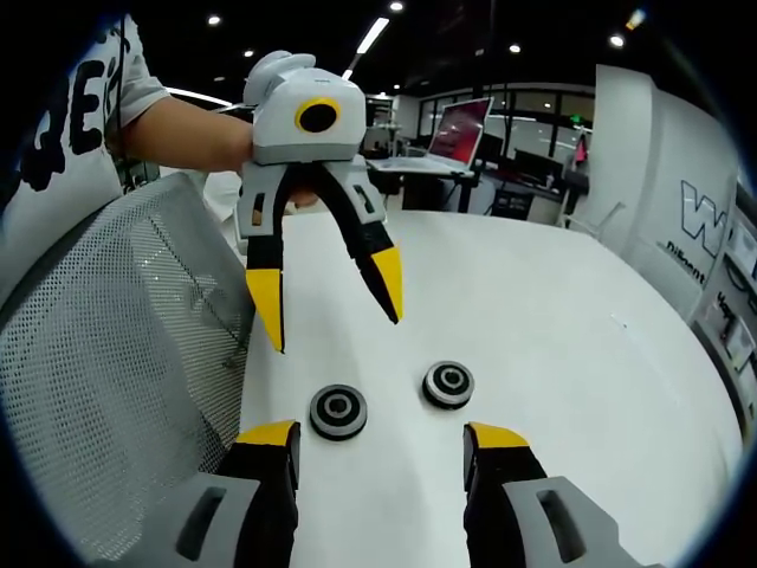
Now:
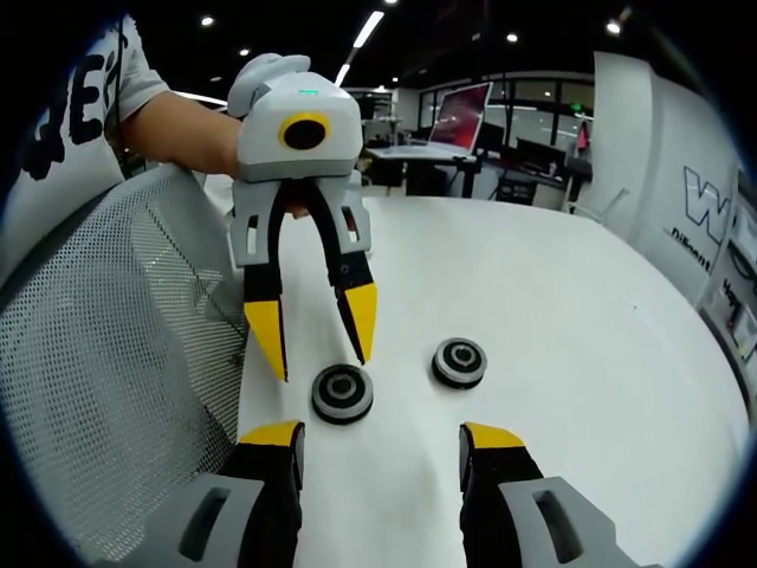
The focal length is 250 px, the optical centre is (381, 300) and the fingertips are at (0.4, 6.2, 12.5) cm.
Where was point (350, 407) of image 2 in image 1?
[345, 425]
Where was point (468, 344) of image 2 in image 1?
[457, 368]
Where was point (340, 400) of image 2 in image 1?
[336, 419]
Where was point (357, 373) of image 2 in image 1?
[353, 394]
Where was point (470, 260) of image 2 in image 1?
[463, 279]
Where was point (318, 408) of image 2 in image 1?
[316, 425]
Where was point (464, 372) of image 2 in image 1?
[452, 394]
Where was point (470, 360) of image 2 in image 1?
[458, 383]
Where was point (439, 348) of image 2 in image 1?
[430, 370]
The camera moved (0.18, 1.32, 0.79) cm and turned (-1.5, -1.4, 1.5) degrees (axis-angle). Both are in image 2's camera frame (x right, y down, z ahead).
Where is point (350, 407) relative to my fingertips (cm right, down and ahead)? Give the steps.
Same point in image 1: (345, 425)
Lens distortion: too large to triangulate
Estimated depth ~ 14.8 cm
Right of the camera ~ -2.0 cm
Down from the camera ~ 6.8 cm
Offset = (right, down, depth) - fingertips = (-2.0, 6.8, 14.8) - (0.4, 6.2, 12.5) = (-2.4, 0.6, 2.3) cm
Would the fingertips close on that exact spot? no
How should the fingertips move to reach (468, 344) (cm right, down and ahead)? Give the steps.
Same point in image 1: (457, 368)
Lens distortion: too large to triangulate
Estimated depth ~ 19.0 cm
Right of the camera ~ 7.0 cm
Down from the camera ~ 3.6 cm
Offset = (right, down, depth) - fingertips = (7.0, 3.6, 19.0) - (0.4, 6.2, 12.5) = (6.6, -2.6, 6.5) cm
Would the fingertips close on that exact spot? no
